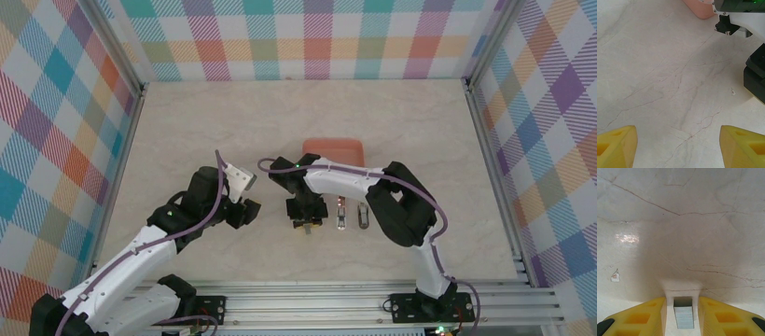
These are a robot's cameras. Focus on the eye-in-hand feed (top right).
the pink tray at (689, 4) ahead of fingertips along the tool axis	224 millimeters
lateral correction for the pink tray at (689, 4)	right
